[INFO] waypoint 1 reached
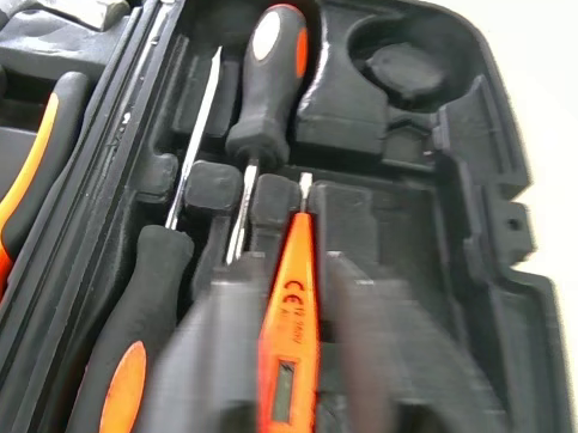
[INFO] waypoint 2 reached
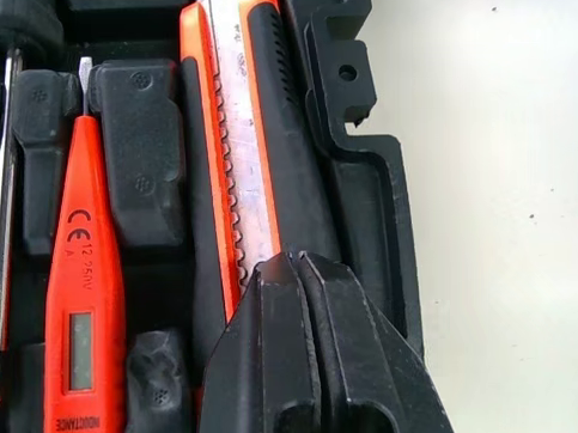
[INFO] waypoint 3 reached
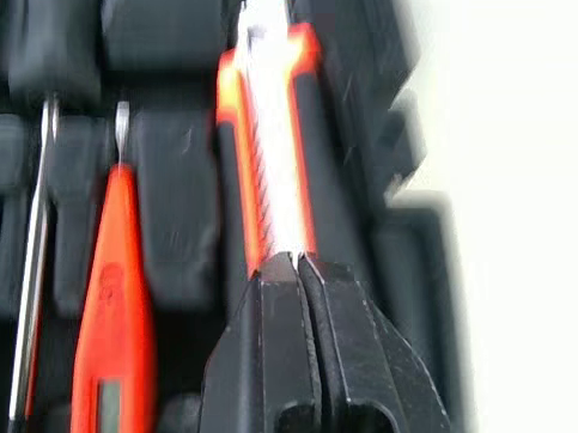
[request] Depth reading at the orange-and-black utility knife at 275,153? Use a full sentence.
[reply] The orange-and-black utility knife at 275,153 lies at roughly 120 millimetres from the camera.
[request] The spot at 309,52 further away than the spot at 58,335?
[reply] Yep
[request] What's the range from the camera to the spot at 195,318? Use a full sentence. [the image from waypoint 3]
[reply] From where the picture was taken, the spot at 195,318 is about 112 millimetres away.
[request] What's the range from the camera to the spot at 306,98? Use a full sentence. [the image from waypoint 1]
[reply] The camera sees the spot at 306,98 at a depth of 188 millimetres.
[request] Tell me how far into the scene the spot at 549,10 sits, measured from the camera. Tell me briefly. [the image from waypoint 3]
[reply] The scene depth at the spot at 549,10 is 178 millimetres.
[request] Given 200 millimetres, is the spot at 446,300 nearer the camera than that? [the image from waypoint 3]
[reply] Yep
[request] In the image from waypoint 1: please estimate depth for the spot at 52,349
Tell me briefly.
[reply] The spot at 52,349 sits 116 millimetres from the camera.
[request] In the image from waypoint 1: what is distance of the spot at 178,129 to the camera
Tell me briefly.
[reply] The spot at 178,129 is at a depth of 180 millimetres.
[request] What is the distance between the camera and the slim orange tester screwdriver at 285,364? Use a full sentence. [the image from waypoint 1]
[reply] The camera sees the slim orange tester screwdriver at 285,364 at a depth of 128 millimetres.
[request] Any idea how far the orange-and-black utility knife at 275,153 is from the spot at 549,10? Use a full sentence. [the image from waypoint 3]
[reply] The vector from the orange-and-black utility knife at 275,153 to the spot at 549,10 has a length of 127 millimetres.
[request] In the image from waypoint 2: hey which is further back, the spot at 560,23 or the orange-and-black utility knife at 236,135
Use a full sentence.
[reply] Comparing the orange-and-black utility knife at 236,135 and the spot at 560,23, the more distant object is the spot at 560,23.
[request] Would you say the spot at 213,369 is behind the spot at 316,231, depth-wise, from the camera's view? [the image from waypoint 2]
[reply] Nope
